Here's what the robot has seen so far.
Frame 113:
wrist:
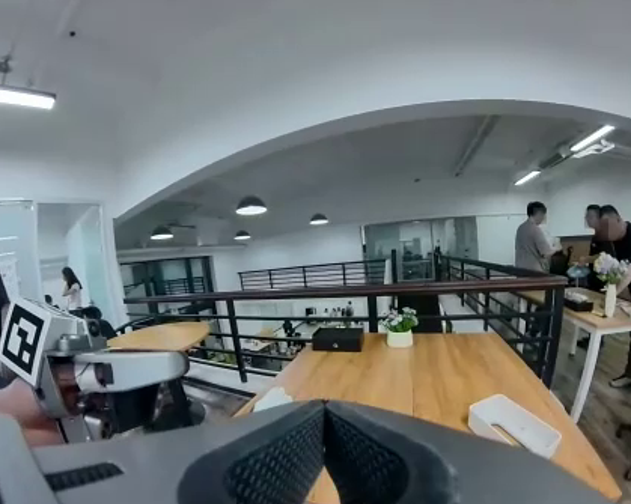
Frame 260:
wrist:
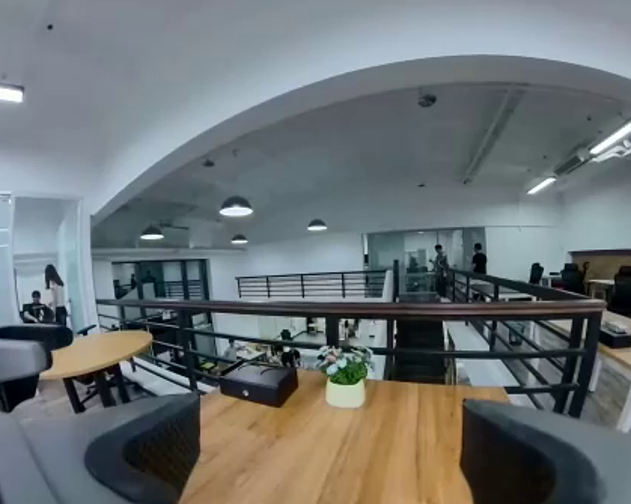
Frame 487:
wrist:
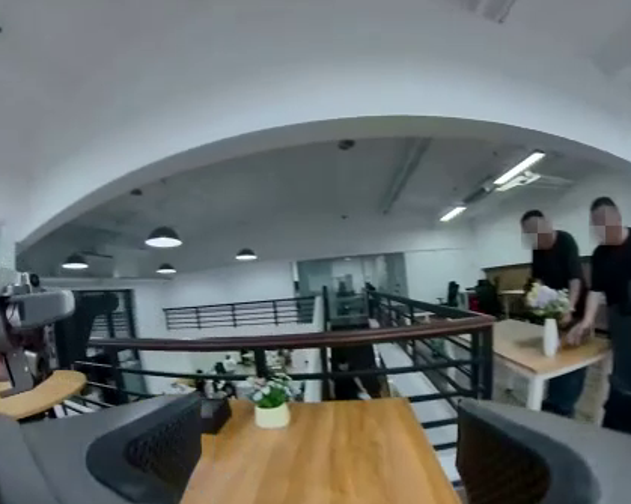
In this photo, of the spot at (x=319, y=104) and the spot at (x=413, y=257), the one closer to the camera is the spot at (x=319, y=104).
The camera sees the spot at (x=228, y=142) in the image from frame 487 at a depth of 134 centimeters.
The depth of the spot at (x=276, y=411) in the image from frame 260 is 59 centimeters.
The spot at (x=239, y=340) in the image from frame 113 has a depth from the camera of 198 centimeters.
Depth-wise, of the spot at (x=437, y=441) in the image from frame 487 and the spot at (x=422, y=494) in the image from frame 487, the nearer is the spot at (x=422, y=494) in the image from frame 487.
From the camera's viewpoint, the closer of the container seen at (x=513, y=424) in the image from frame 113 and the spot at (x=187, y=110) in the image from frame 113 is the container seen at (x=513, y=424) in the image from frame 113.
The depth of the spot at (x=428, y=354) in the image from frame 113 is 88 centimeters.
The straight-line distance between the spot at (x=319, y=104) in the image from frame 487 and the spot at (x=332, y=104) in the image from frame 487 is 7 centimeters.
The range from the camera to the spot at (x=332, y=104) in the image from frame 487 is 126 centimeters.
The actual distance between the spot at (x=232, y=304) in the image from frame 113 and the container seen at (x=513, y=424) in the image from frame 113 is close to 208 centimeters.
